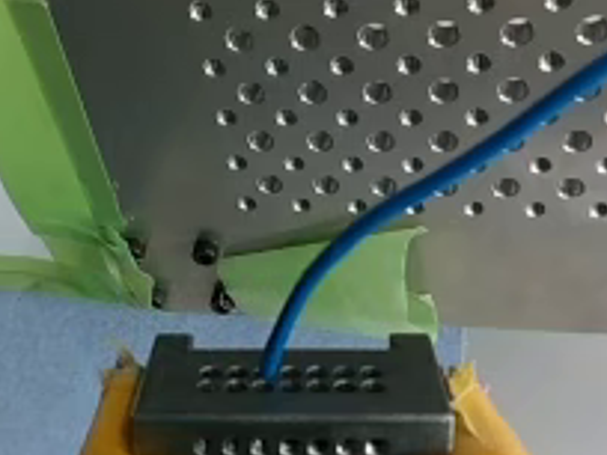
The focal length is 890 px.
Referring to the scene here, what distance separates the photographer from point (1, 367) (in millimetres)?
445

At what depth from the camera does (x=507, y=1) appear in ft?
0.841

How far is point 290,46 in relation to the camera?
0.908 feet

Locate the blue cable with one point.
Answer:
(534, 117)

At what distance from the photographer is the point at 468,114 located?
0.943 feet

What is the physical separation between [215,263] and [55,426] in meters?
0.177

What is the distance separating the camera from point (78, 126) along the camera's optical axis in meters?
0.316

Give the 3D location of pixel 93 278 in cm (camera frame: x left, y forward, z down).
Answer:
(9.0, 38.2, 2.2)

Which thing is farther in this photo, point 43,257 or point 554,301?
point 43,257

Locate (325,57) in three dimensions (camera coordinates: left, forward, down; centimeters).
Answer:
(-0.7, 27.8, -5.2)

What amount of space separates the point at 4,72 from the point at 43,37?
0.024 meters

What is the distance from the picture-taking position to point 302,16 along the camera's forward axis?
0.881ft

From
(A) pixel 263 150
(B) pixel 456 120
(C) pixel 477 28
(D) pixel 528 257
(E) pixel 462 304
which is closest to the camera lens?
(C) pixel 477 28

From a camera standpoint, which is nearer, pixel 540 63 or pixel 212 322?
pixel 540 63

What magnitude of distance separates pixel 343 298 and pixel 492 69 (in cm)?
11.6

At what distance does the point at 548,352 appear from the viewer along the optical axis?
0.381 m

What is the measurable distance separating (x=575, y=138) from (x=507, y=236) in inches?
1.87

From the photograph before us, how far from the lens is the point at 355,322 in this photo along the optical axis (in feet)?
1.195
